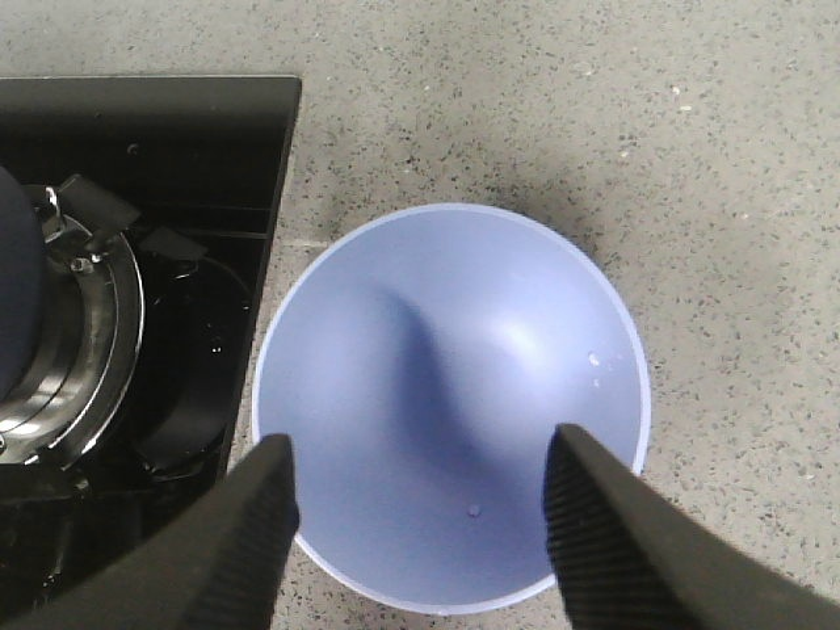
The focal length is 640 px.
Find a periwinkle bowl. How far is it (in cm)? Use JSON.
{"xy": [453, 395], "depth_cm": 29.8}
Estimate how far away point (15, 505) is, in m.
0.341
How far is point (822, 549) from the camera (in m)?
0.257
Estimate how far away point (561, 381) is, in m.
0.276
